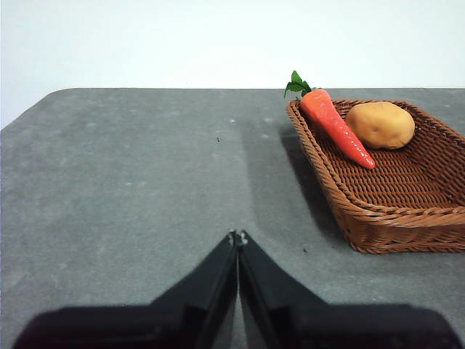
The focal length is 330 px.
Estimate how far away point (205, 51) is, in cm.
69.6
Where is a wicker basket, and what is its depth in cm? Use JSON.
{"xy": [393, 200], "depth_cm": 36.2}
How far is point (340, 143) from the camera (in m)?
0.43
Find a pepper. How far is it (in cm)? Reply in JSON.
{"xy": [317, 105], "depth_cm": 45.2}
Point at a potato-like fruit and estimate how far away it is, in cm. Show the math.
Position in the image: (380, 123)
Endpoints: (379, 102), (379, 147)
Apparent size = 147 - 102 = 45 px
Real size: about 6.3 cm
Distance from the camera = focal length * real size / apparent size = 330 * 6.3 / 45 = 46.2 cm
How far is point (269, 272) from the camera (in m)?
0.09
